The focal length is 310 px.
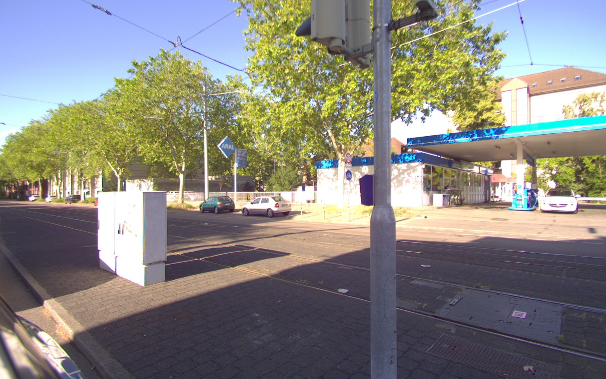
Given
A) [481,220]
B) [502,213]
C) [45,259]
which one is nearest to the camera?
[45,259]

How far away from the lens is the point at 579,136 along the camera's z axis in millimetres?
19468

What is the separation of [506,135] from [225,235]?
1805 centimetres

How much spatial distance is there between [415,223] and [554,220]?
635cm

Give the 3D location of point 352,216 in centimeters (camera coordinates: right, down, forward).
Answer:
(341, 170, 1990)

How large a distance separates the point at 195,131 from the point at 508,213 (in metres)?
28.1

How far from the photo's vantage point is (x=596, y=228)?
12045 millimetres

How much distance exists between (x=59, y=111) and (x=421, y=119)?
55742 millimetres

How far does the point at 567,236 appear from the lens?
10897 mm

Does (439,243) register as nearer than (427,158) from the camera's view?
Yes

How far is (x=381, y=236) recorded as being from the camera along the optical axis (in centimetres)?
1018

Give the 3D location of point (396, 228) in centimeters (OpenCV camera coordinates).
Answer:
(443, 176, 1421)

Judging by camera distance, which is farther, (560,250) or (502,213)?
(502,213)

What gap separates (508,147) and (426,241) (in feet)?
65.7

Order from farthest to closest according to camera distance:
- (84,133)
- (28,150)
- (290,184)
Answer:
(28,150) → (84,133) → (290,184)

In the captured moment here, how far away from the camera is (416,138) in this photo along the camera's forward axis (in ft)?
74.8

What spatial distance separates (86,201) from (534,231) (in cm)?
7212

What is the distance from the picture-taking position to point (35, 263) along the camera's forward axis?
6478 millimetres

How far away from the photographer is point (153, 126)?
29.9 metres

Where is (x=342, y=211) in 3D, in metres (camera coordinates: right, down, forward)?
(2.98, 1.49, 21.06)

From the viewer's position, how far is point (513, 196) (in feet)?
138

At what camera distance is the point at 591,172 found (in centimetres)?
4088

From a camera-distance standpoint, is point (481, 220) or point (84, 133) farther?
point (84, 133)
